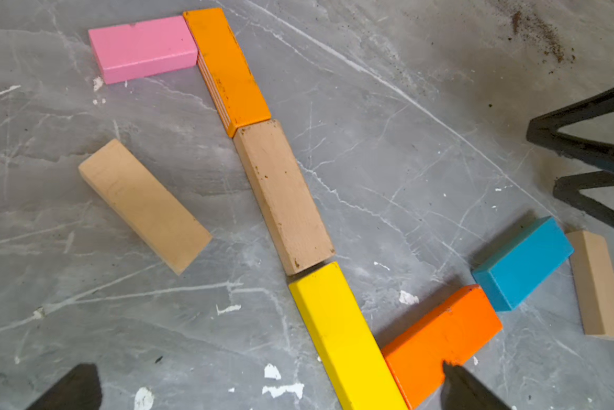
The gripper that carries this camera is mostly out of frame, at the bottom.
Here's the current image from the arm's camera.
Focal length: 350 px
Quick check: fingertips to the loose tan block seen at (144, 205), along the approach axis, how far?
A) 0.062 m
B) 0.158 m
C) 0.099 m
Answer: C)
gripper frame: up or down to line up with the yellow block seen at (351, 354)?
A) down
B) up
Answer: A)
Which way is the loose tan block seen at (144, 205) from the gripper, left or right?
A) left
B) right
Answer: A)
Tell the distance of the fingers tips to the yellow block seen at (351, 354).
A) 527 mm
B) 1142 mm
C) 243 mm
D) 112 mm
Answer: D)
